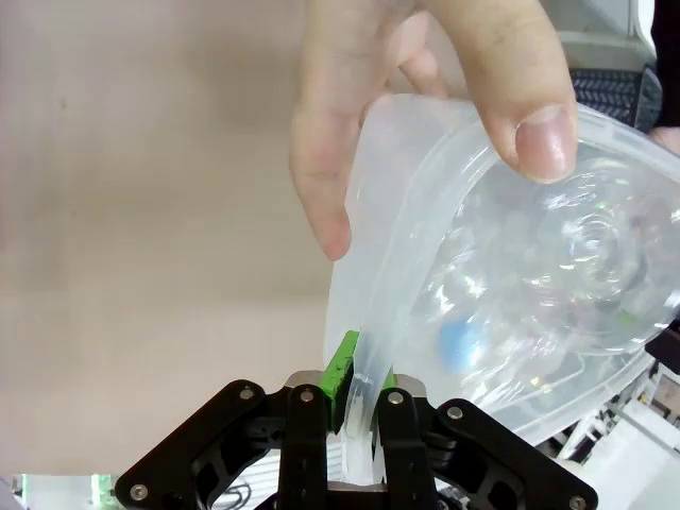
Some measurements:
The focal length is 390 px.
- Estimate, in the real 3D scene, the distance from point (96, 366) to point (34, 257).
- 4.9 inches
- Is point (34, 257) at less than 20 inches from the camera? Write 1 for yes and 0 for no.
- 1
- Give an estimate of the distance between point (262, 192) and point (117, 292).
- 6.4 inches
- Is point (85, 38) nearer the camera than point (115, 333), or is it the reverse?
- Point (85, 38)
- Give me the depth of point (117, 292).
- 12.1 inches
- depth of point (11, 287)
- 10.1 inches
